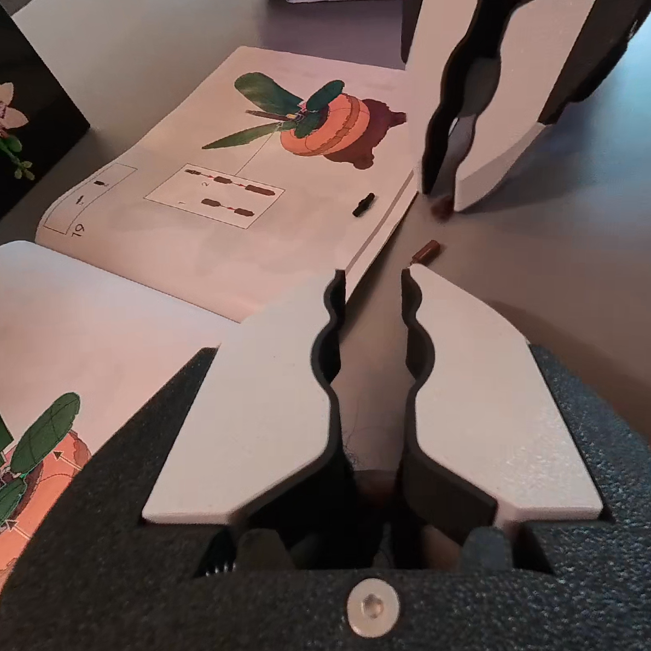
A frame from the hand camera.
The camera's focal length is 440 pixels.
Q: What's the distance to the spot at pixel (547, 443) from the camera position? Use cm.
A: 7.0
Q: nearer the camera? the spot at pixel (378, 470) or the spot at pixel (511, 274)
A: spot at pixel (378, 470)
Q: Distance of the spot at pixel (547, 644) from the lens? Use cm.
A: 4.6
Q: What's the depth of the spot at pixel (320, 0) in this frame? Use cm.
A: 32.9
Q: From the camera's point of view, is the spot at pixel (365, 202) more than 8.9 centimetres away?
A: yes
